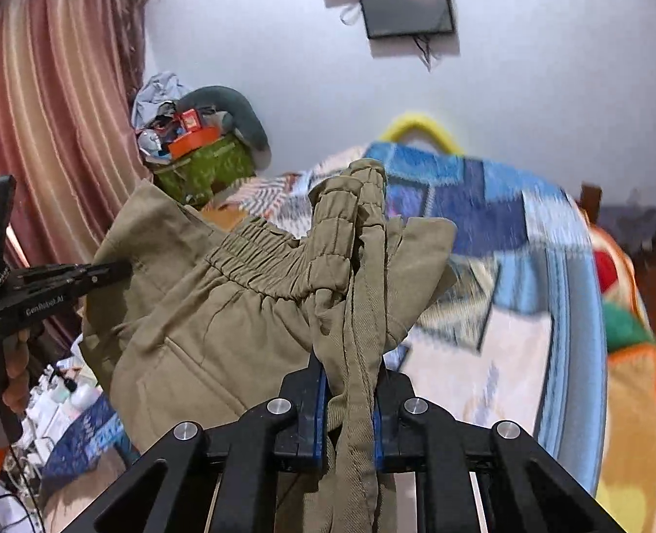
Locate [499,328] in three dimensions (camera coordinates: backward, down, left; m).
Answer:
(-0.323, 0.075, -0.211)

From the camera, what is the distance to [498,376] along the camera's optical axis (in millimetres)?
280

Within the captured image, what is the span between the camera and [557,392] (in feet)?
0.778

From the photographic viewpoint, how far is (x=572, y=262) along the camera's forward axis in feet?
1.120

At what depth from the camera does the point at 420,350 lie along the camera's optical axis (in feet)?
0.997

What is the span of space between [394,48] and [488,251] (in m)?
1.183

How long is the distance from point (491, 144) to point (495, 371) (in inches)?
51.50

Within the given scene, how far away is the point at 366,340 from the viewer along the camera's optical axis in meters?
0.113

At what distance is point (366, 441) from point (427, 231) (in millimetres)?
103

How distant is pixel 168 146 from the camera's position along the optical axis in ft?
4.381

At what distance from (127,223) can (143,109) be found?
74.41 inches

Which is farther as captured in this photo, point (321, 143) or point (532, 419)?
point (321, 143)

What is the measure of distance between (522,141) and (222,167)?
61.13 inches

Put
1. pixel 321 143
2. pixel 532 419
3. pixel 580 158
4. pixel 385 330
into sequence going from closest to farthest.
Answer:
pixel 385 330 < pixel 532 419 < pixel 580 158 < pixel 321 143

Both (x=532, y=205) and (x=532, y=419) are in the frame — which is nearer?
(x=532, y=419)

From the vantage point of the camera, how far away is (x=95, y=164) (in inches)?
49.08

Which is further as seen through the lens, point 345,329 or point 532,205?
point 532,205

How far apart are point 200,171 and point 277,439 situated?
1.585 metres

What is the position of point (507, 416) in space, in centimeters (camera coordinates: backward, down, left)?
(-24.3, 15.5, -18.5)

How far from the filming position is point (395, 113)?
1313mm

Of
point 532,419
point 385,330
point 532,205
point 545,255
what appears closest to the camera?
point 385,330

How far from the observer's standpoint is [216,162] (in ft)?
4.876

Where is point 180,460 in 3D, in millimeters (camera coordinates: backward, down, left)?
(-56, 47, 37)
